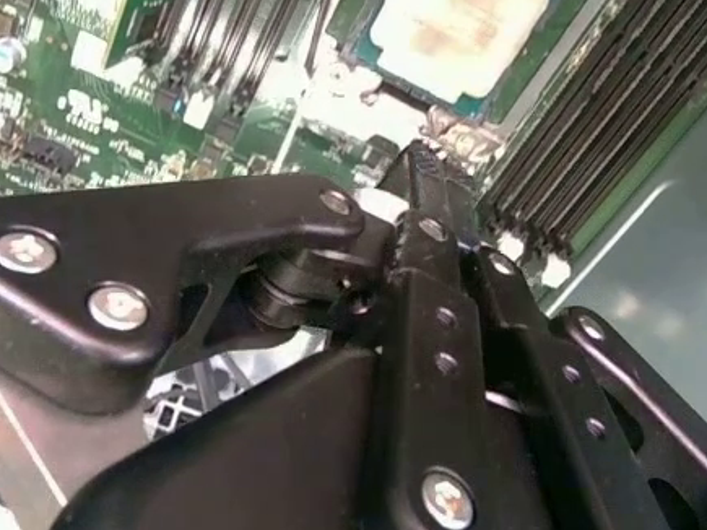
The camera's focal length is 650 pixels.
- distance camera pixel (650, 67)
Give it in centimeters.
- 19.7 cm
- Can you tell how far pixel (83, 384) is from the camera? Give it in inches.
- 2.6 in
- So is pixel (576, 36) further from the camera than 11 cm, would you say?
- yes
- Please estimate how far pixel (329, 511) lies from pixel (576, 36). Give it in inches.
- 6.9 in
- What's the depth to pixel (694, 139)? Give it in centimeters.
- 20.9 cm
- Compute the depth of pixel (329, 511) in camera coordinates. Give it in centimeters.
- 6.4 cm
